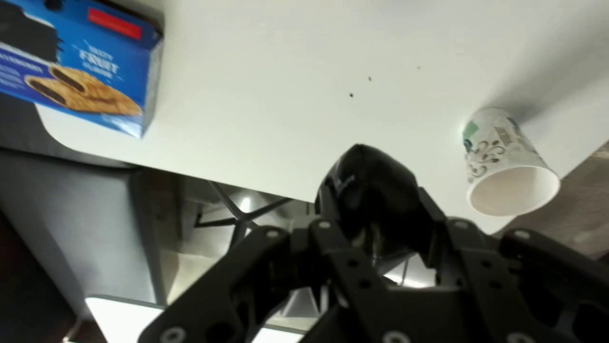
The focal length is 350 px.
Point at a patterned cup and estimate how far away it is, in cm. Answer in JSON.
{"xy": [497, 150], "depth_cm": 37.7}
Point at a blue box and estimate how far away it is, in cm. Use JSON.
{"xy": [93, 68], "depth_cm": 37.4}
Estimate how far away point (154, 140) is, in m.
0.533
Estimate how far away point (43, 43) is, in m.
0.353
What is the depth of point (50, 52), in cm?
36.0
